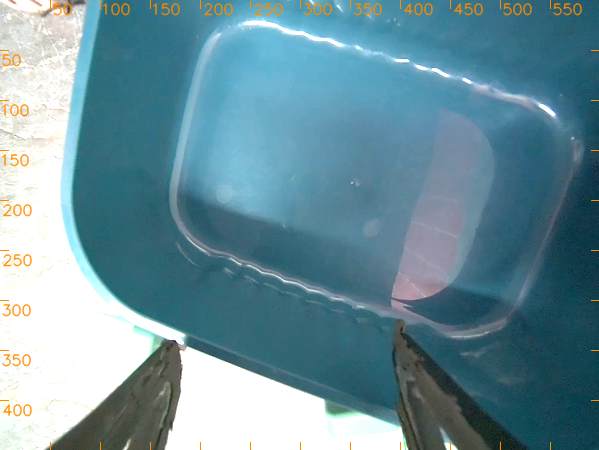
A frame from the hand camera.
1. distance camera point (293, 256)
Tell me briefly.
It's about 162 millimetres away.
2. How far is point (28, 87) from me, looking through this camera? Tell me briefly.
Close to 158 millimetres.
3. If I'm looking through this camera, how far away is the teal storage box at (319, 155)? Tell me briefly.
It's roughly 154 millimetres from the lens.
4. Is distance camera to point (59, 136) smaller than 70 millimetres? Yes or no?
no
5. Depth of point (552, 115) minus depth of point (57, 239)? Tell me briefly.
Close to -23 millimetres.
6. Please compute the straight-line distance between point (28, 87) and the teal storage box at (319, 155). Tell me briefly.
My estimate is 201 millimetres.
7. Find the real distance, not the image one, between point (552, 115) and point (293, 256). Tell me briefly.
Estimated: 164 millimetres.
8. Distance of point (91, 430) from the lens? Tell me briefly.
60 millimetres from the camera.
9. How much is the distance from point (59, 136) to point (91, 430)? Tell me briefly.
Estimated: 183 millimetres.
